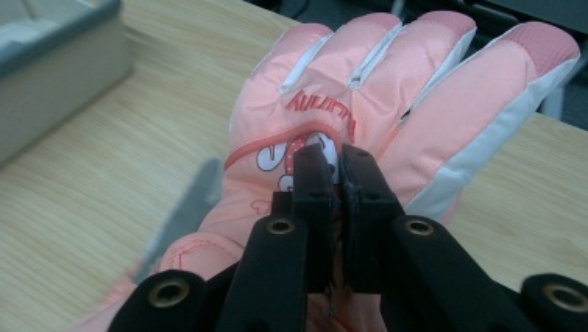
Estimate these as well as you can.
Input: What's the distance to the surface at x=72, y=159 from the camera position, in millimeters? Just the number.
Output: 305
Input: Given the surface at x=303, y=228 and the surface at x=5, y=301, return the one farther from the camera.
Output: surface at x=5, y=301
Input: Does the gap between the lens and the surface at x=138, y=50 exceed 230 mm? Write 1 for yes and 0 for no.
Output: 1
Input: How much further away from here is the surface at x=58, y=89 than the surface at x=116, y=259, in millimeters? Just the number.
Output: 45
